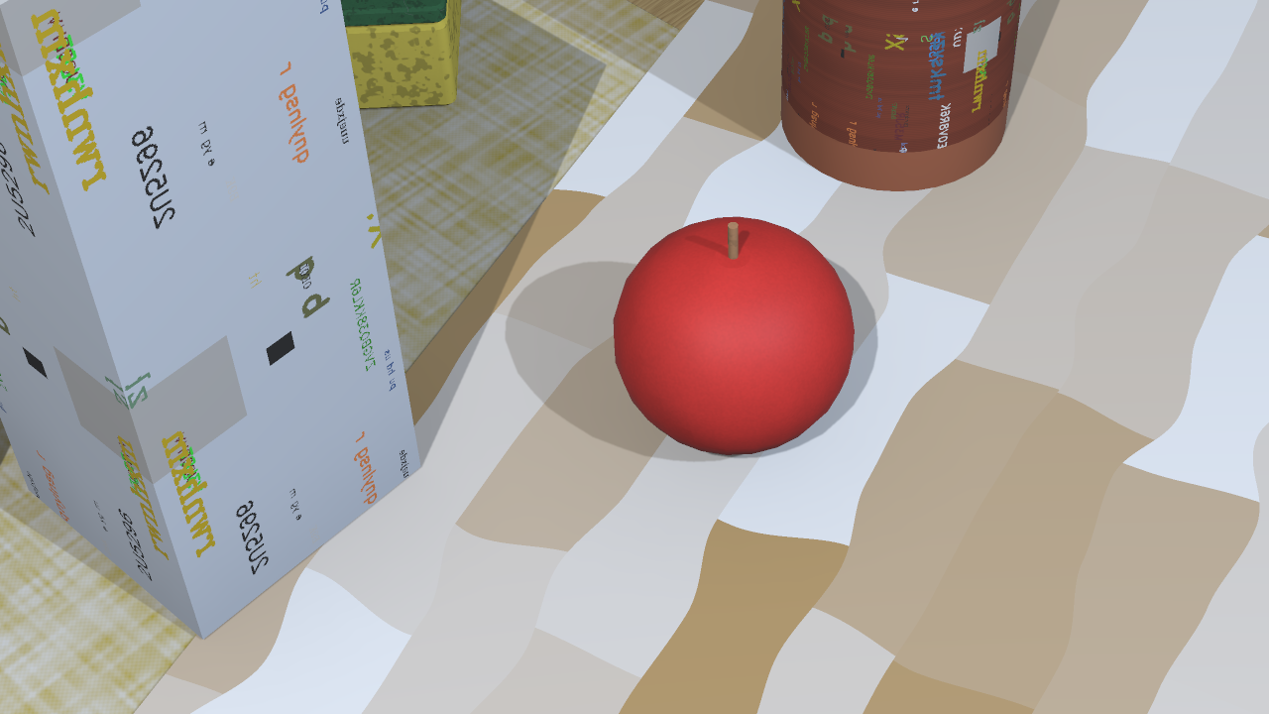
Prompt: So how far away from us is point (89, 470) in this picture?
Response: 0.487 meters

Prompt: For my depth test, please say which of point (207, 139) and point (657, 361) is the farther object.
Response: point (657, 361)

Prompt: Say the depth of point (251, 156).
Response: 0.431 meters

